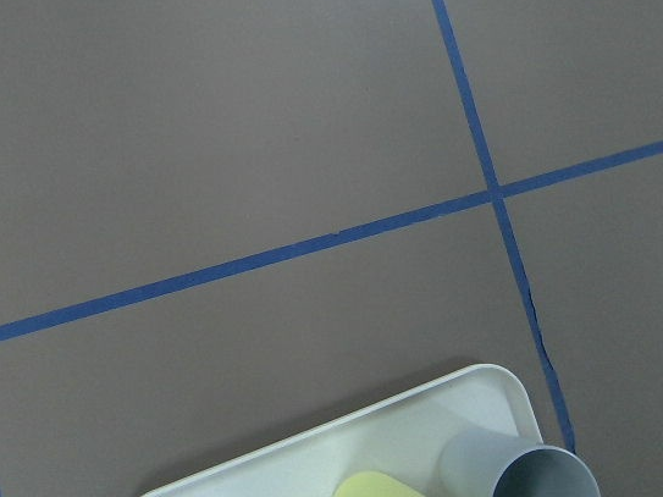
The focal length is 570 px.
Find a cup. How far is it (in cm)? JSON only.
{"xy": [482, 463], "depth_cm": 36.0}
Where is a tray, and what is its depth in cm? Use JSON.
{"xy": [396, 436], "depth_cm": 40.9}
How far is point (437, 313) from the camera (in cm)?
42.6
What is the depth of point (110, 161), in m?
0.399
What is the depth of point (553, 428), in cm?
43.1
